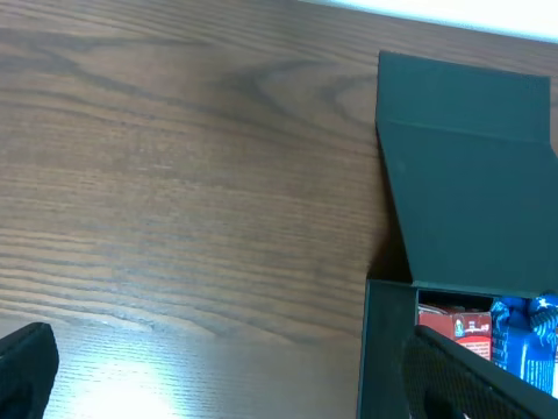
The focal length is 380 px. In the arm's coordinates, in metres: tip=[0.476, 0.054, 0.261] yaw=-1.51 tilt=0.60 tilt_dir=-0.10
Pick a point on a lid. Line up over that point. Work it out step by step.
Lid: at (498, 231)
Where the gripper would land: (193, 283)
Gap right in the image ≈ 0.271 m
Gap up in the image ≈ 0.050 m
Image right, in the arm's axes = (cos(yaw), sin(yaw)) = (cos(-1.51), sin(-1.51)) = (0.061, -0.998)
Image up, in the arm's axes = (-sin(yaw), cos(yaw)) = (0.998, 0.061)
Move = gap right * image right + gap up * image up = 0.271 * (0.061, -0.998) + 0.050 * (0.998, 0.061) = (0.066, -0.267) m
Target = tip + move = (0.476, 0.054) + (0.066, -0.267) = (0.542, -0.213) m
Length of the move = sqrt(0.066^2 + (-0.267)^2) = 0.275 m
Already lined up (within 0.02 m)? 0.275 >= 0.02, so no
